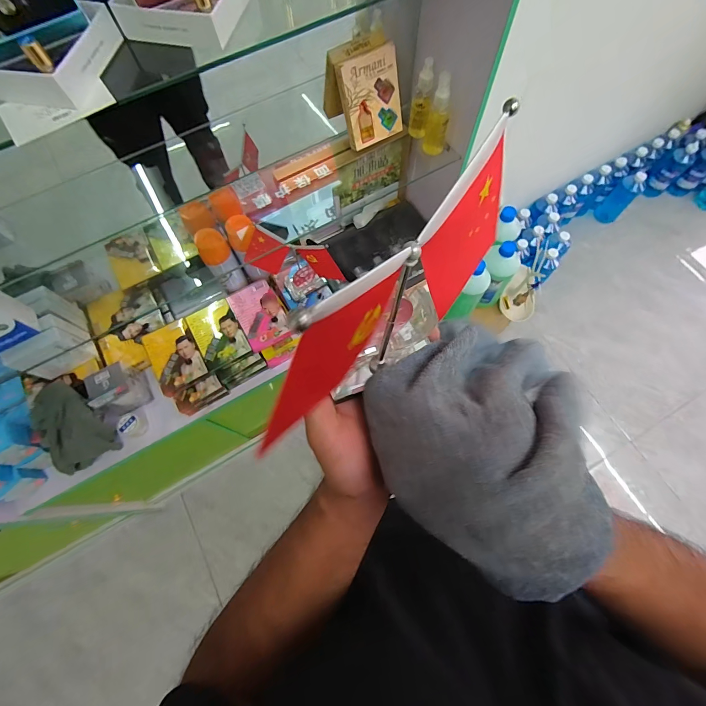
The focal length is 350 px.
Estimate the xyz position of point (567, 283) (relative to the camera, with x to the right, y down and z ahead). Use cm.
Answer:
(95.8, -31.1, 157.6)

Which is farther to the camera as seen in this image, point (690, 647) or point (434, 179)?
point (434, 179)

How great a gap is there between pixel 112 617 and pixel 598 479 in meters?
1.813

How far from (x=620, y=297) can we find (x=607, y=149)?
0.619 meters

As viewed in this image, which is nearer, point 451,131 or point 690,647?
point 690,647

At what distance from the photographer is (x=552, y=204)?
4.674 feet

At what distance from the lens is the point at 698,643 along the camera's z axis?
24.4cm

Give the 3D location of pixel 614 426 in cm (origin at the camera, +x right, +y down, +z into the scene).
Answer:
(99.3, 27.9, 134.2)

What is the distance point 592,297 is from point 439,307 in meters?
1.638

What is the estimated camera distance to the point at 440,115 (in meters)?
0.634

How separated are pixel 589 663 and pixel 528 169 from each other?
67.19 inches

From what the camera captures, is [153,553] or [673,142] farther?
[673,142]

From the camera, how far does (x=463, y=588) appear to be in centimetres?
29.3

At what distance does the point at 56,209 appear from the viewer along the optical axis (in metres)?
1.799

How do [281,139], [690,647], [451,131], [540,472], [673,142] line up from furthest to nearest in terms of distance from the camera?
[281,139] → [673,142] → [451,131] → [690,647] → [540,472]

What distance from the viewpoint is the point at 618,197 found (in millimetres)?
1538

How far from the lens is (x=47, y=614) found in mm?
1198

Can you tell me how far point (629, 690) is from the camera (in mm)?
201

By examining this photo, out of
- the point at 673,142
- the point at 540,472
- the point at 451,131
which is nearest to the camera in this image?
the point at 540,472

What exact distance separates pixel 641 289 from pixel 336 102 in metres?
1.508

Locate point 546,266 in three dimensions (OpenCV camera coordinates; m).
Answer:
(0.759, -0.338, 1.384)

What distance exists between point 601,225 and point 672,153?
1.179 ft

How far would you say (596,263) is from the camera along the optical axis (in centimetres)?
155.4
